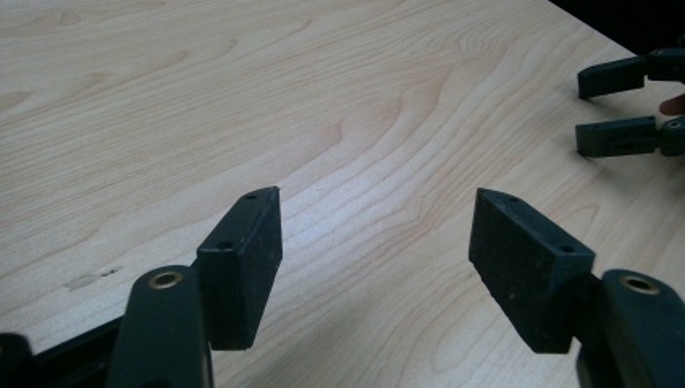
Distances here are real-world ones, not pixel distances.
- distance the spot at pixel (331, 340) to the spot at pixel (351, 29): 22.6 cm
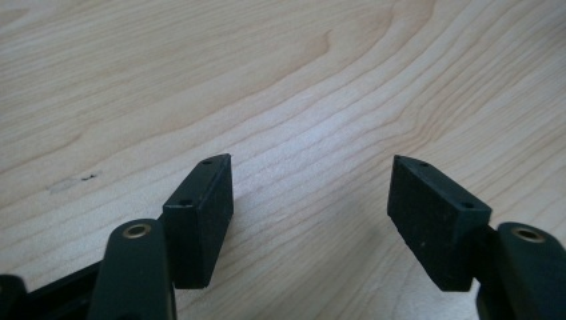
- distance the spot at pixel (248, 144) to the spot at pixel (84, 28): 11.2 cm
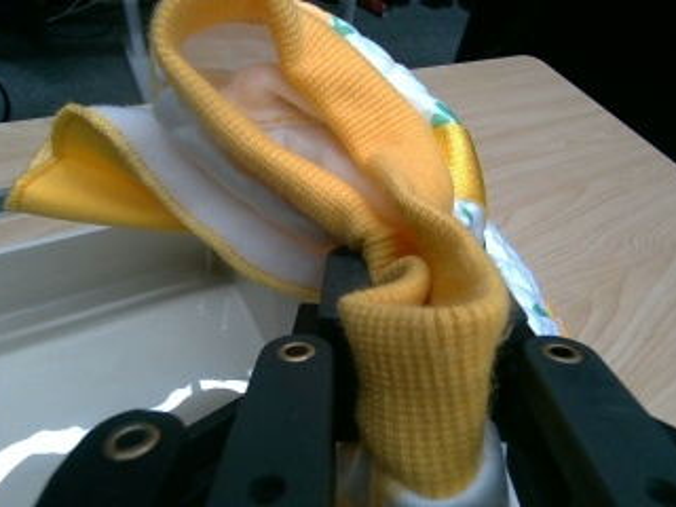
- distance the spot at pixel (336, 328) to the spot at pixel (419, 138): 4.6 cm
